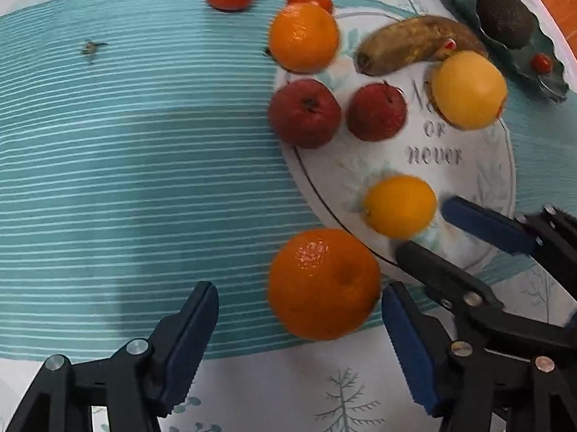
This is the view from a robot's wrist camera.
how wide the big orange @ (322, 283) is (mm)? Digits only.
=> 43
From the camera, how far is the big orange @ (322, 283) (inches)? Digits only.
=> 4.1
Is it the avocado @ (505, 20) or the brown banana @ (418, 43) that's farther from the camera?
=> avocado
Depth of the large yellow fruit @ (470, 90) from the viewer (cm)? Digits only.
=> 15.3
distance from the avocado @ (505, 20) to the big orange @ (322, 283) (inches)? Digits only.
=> 11.6
